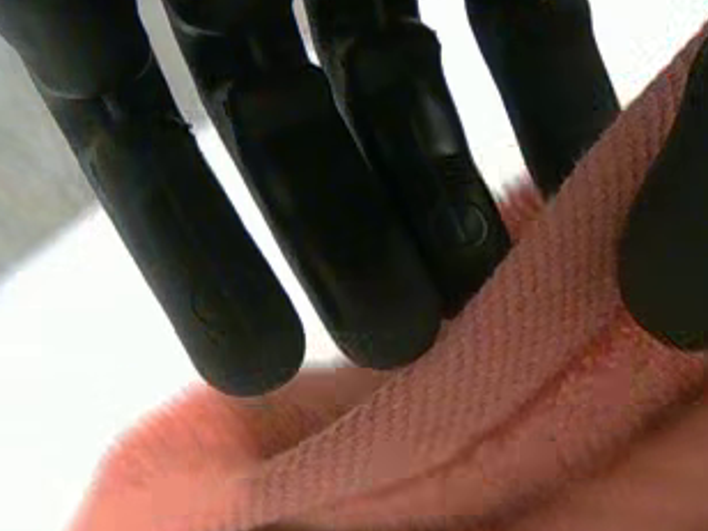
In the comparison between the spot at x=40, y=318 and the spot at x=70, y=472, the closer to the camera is the spot at x=70, y=472.
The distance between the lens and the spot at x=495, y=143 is 33.8 centimetres.
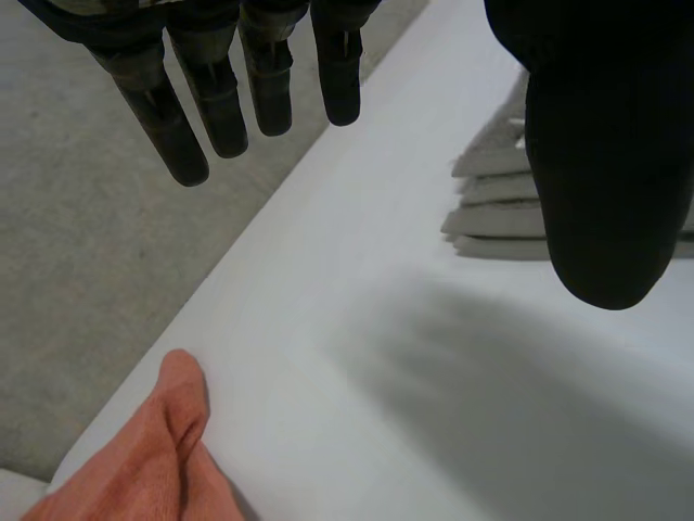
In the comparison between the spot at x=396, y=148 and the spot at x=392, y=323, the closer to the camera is the spot at x=392, y=323.
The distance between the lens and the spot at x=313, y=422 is 29.0 centimetres.
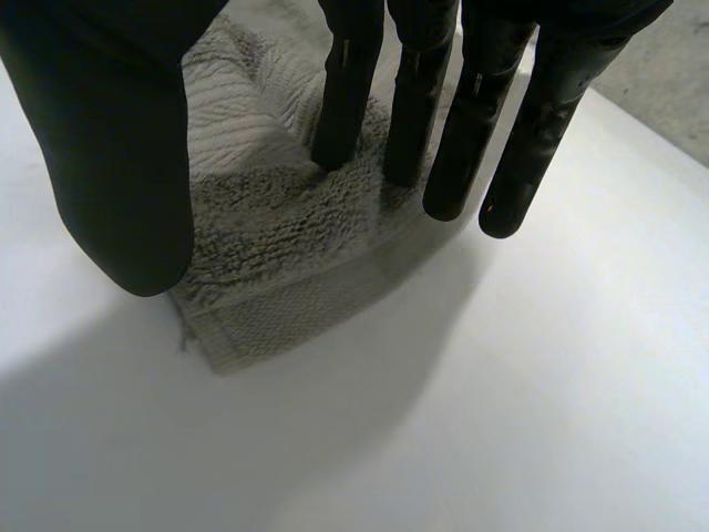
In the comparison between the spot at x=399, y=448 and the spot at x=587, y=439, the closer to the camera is the spot at x=399, y=448.
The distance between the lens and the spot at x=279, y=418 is 10.3 centimetres.
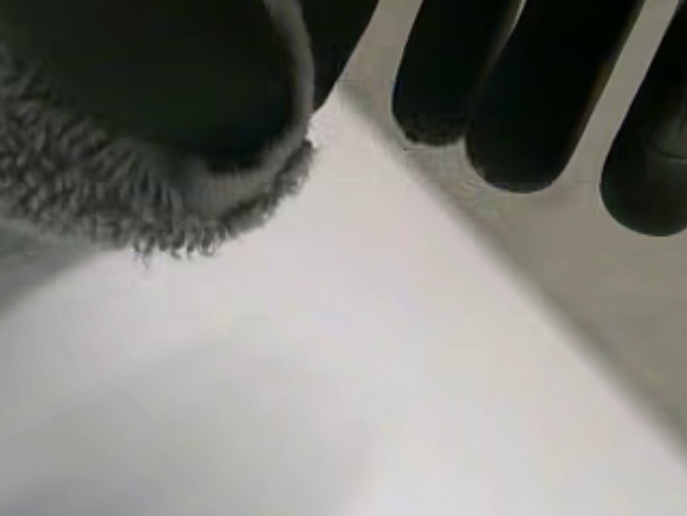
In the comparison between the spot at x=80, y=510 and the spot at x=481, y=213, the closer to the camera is the spot at x=80, y=510.
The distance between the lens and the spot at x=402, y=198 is 65.8 centimetres.
